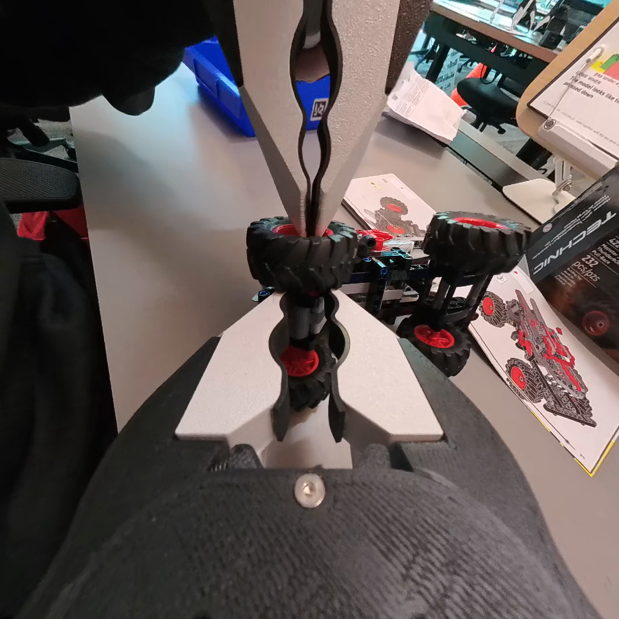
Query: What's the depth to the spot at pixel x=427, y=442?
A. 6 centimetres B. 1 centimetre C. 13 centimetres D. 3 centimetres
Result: A
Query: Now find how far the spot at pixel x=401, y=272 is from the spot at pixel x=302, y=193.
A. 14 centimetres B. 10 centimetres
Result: B
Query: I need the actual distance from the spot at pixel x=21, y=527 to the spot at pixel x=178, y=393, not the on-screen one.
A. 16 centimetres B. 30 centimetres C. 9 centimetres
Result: A
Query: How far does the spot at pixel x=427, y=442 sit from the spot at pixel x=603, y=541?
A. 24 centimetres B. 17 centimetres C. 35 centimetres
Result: A
